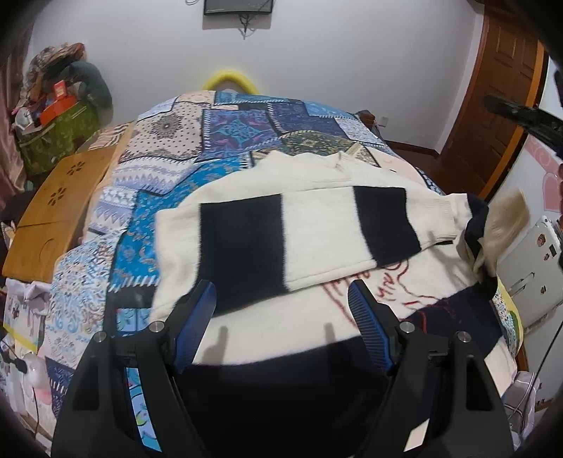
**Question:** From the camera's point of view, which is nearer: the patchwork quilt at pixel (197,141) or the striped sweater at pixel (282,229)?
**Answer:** the striped sweater

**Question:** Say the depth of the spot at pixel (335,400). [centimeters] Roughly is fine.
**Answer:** around 11 centimeters

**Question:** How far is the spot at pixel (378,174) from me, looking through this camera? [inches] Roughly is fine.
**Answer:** around 13 inches

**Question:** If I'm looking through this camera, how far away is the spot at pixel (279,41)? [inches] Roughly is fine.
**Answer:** around 39 inches

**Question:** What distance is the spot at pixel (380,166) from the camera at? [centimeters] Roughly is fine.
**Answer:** around 38 centimeters

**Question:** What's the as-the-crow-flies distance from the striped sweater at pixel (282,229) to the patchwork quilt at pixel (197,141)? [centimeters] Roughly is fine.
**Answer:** around 40 centimeters

